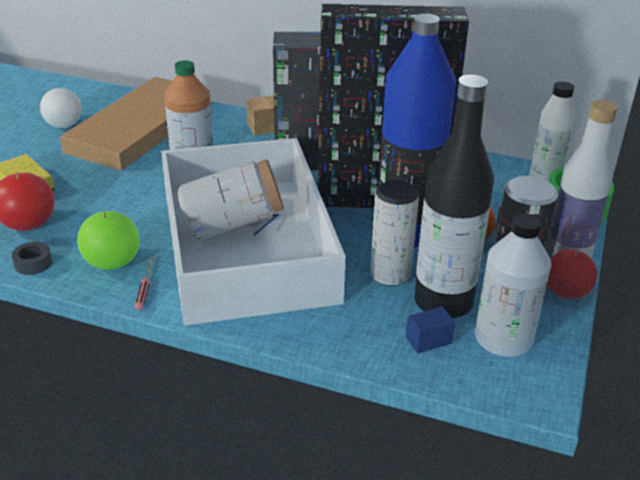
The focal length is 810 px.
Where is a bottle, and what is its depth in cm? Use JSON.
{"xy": [513, 290], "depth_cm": 89.9}
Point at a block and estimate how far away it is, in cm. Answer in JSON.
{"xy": [260, 114], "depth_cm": 136.1}
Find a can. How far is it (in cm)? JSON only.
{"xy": [394, 232], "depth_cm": 100.3}
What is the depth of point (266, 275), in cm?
97.4
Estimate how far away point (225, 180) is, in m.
1.077
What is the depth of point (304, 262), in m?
0.975
